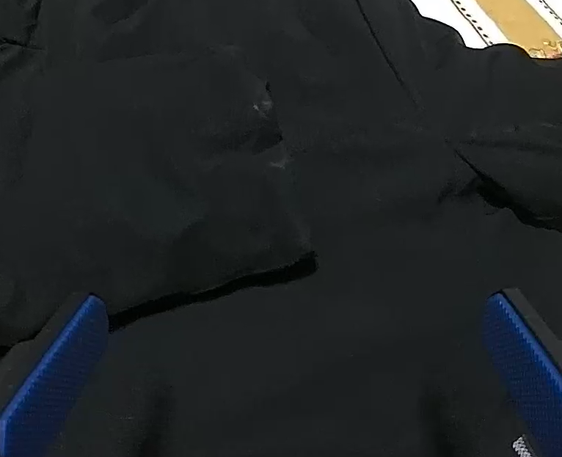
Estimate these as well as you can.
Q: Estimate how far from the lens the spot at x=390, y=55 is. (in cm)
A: 26.4 centimeters
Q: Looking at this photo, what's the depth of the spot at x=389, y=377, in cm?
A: 18.2 centimeters
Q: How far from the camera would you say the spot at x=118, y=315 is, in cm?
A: 19.3 centimeters
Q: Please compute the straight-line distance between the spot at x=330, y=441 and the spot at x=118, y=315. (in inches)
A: 4.2 inches
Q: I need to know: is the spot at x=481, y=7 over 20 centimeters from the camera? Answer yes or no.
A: yes
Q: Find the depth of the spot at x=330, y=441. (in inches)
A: 6.6 inches
